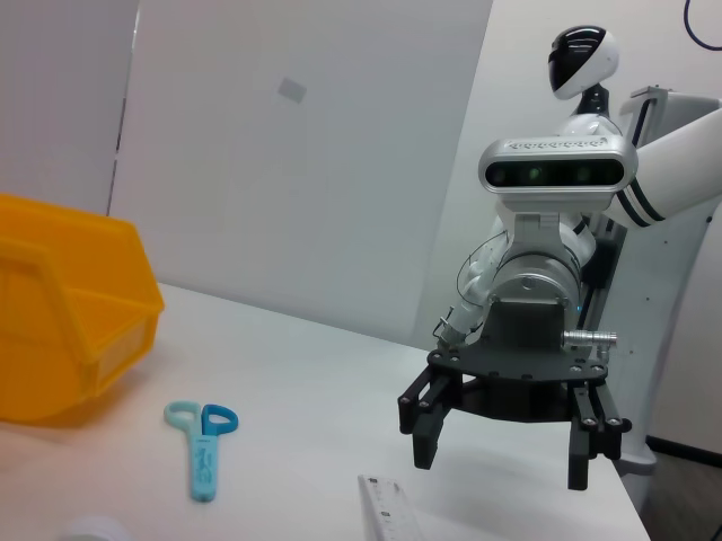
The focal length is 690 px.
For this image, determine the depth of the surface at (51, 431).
17.7 in
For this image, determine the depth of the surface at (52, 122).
28.5 in
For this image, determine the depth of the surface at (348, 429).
21.7 in
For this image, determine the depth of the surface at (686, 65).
92.5 in
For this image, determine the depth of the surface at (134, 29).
32.7 in
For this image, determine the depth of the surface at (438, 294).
100.6 in
